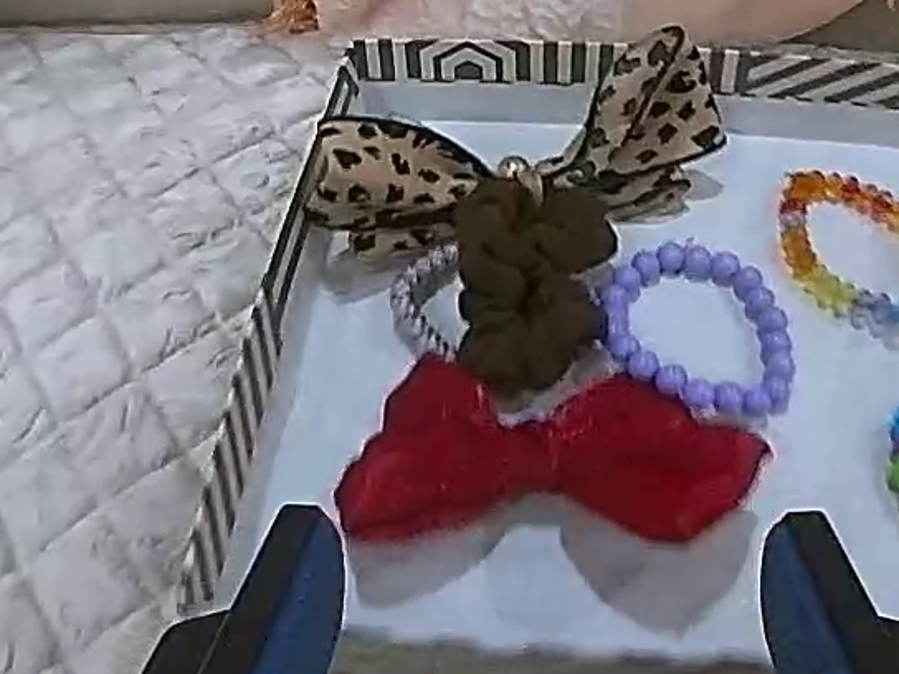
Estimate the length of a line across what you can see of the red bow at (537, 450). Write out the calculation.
Physical size ~ 10.7 cm
Edges: (362, 449), (767, 452)
Size in pixels = sqrt((767 - 362)**2 + (452 - 449)**2) = 405 px
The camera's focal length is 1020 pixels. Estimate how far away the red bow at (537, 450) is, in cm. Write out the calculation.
Depth = focal length * physical size / size in pixels = 1020 * 10.7 / 405 = 26.9 cm
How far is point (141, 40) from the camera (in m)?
0.470
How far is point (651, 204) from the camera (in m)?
0.356
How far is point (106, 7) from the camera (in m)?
0.489
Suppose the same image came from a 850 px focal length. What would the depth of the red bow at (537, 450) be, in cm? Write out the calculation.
Depth = focal length * physical size / size in pixels = 850 * 10.7 / 405 = 22.5 cm
